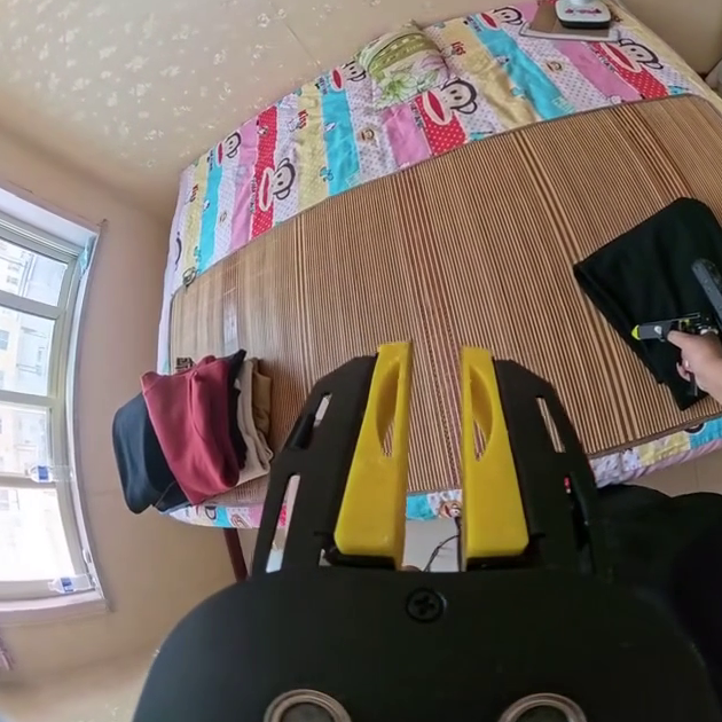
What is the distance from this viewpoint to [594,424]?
1.797 ft

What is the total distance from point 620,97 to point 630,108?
60 mm

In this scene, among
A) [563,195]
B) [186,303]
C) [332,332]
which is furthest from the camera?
[186,303]

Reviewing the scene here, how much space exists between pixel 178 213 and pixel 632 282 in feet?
6.85

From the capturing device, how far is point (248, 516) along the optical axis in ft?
3.30

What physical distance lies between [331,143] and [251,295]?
2.161ft

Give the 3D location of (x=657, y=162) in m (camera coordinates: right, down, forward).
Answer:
(0.749, -0.547, 0.495)

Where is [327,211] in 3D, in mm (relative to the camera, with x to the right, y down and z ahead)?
(-133, -501, 1033)

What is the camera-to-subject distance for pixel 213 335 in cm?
124.2

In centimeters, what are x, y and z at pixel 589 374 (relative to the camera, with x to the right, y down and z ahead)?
(48.6, 3.2, 56.8)

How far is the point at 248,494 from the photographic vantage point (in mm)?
1005

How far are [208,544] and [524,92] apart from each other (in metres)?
2.83

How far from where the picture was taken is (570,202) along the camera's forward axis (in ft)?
2.07

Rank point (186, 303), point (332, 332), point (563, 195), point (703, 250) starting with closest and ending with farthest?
point (703, 250), point (563, 195), point (332, 332), point (186, 303)

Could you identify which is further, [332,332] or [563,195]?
[332,332]

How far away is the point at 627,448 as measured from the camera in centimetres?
50.0

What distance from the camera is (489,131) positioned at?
0.78 meters

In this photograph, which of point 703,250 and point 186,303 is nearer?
point 703,250

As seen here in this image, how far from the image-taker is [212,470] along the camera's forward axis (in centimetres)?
79.7

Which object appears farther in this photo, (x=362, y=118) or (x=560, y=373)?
(x=362, y=118)

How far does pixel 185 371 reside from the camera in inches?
38.24

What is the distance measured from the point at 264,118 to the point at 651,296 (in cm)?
187.2

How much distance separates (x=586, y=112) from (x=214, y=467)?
146.0 cm
